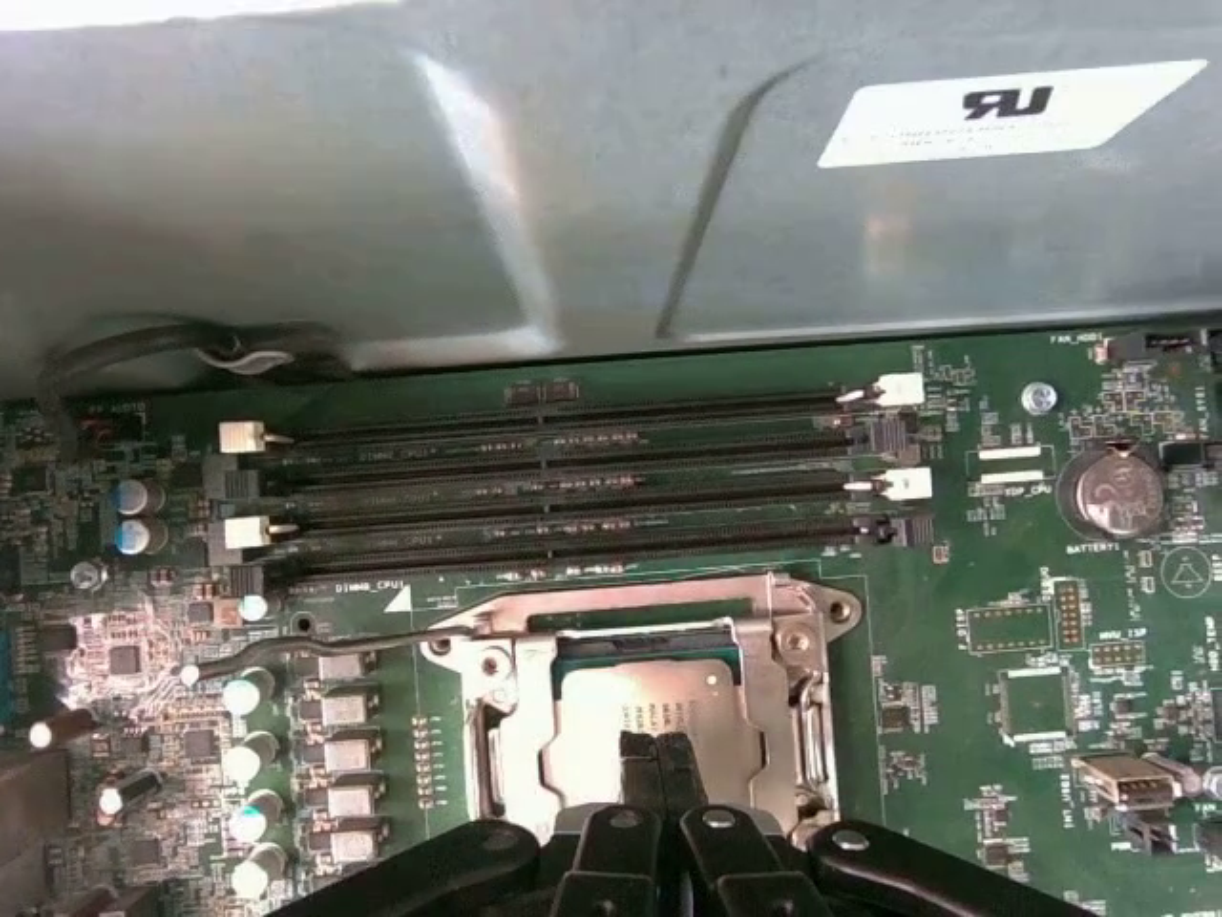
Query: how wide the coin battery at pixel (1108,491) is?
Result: 21 millimeters
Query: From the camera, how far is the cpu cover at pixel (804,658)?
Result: 171 millimeters
